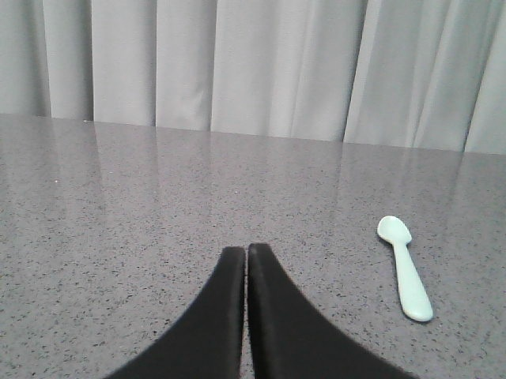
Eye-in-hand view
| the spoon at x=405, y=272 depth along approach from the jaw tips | 0.180 metres |
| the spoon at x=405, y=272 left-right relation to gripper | right |
